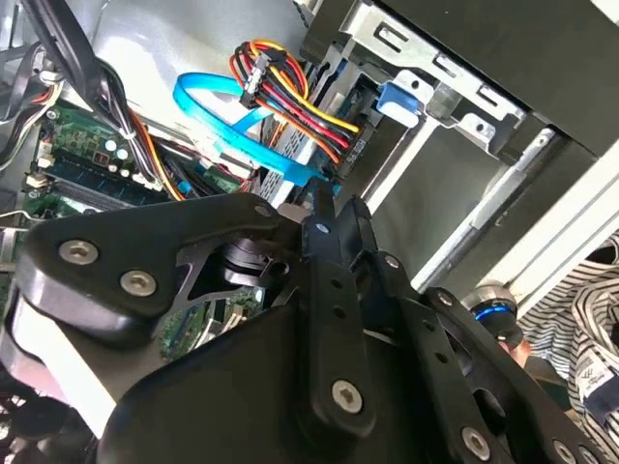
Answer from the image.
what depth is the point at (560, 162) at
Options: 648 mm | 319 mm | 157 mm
157 mm
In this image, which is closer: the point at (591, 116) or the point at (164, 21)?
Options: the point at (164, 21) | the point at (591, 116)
the point at (591, 116)
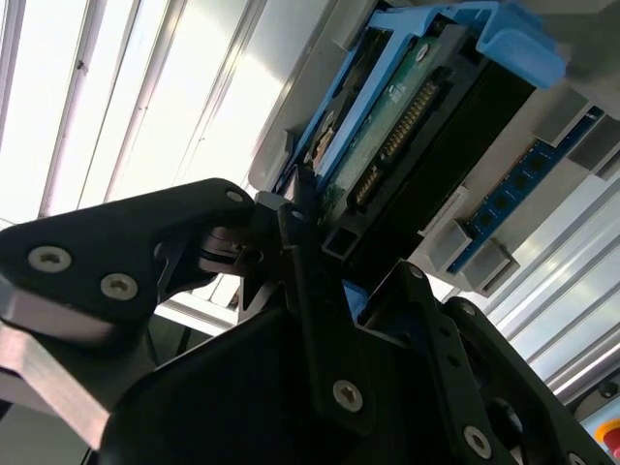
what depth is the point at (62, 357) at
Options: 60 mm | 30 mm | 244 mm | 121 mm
60 mm
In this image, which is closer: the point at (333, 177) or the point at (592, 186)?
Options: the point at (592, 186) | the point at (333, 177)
the point at (333, 177)
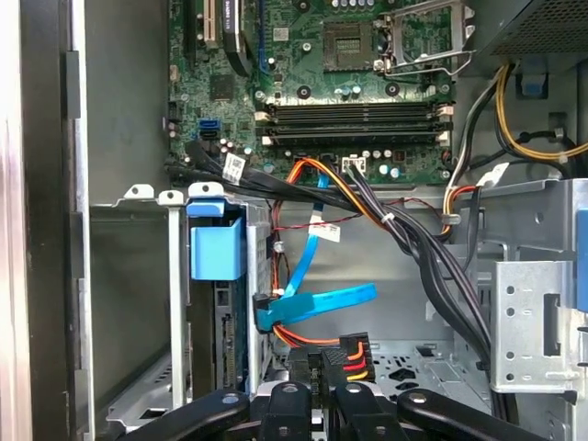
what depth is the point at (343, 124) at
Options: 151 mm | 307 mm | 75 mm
307 mm
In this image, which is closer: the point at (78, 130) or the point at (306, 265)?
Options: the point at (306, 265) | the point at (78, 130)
the point at (78, 130)
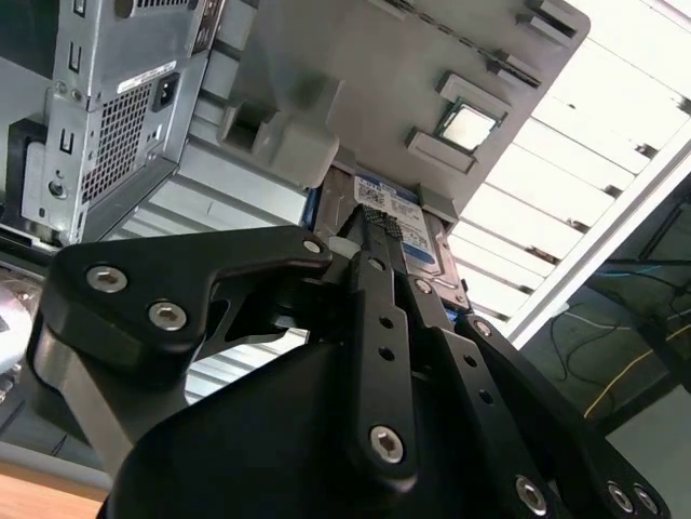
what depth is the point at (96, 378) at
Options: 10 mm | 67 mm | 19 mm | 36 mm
67 mm
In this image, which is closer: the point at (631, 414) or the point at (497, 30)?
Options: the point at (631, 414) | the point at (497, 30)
the point at (497, 30)
